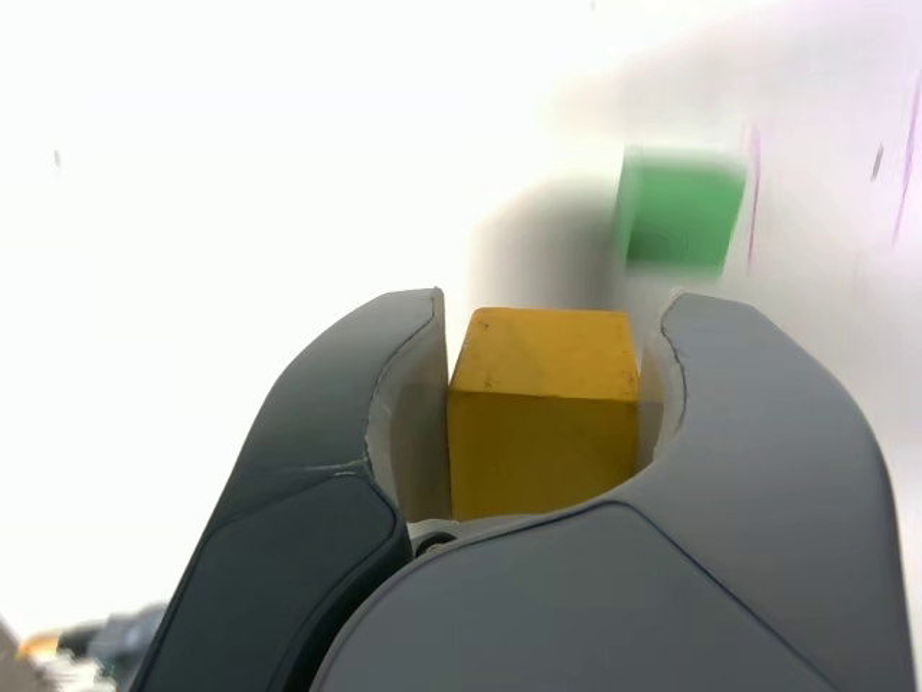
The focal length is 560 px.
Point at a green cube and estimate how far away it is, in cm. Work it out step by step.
Location: (677, 208)
Edge pixels: (617, 205), (737, 218)
Span in the image = √((737 - 617)² + (218 - 205)²) = 121 px
Actual span ≈ 4.7 cm
Depth = focal length · actual span / span in the image = 560 · 4.7 / 121 = 21.8 cm
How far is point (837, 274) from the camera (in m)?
0.263
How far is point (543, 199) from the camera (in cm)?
26.2
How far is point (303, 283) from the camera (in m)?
0.295
